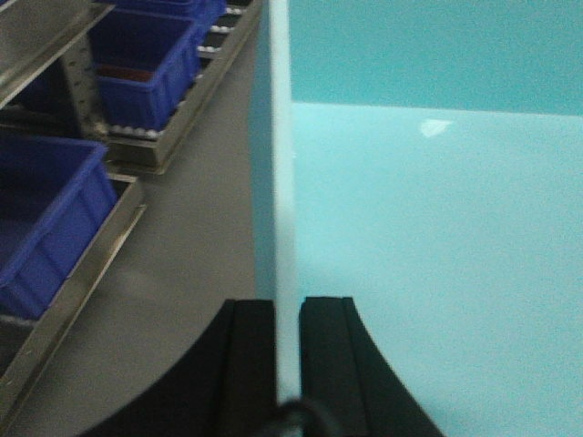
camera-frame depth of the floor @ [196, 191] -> 130.8 cm
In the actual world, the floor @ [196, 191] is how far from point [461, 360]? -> 114.8 cm
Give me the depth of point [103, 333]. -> 104.3 cm
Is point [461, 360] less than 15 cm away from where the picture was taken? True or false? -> False
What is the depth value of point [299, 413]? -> 7.1 cm
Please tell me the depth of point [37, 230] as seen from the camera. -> 93.7 cm
